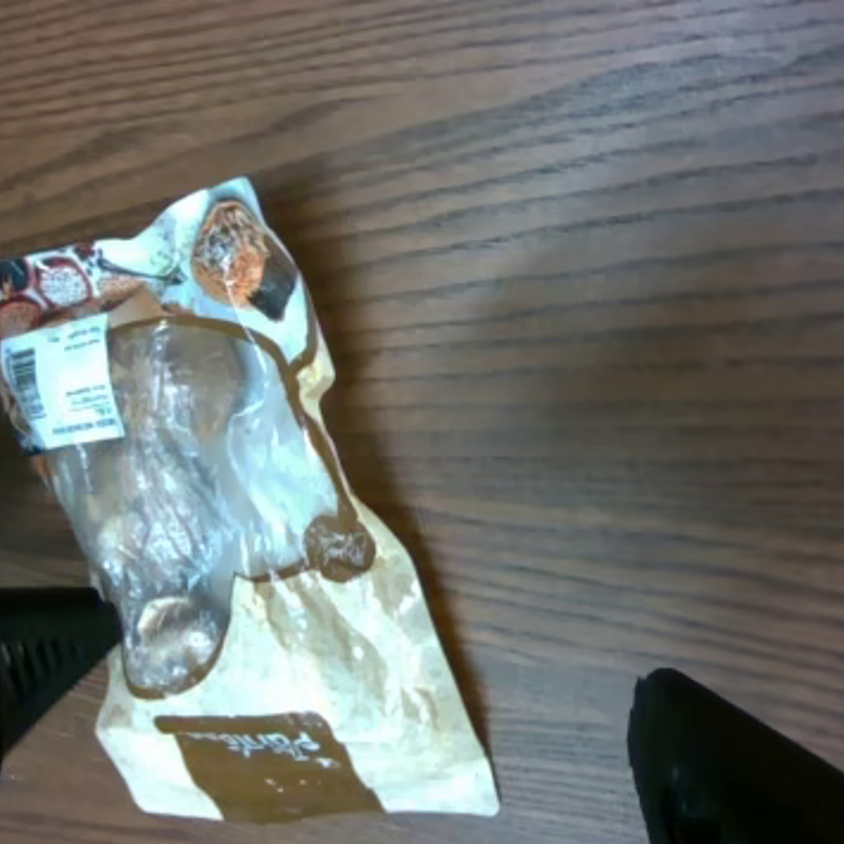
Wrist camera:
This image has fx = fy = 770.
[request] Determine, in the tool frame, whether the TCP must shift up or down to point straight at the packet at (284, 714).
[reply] down
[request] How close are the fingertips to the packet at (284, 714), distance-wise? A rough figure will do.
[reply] ~7 inches
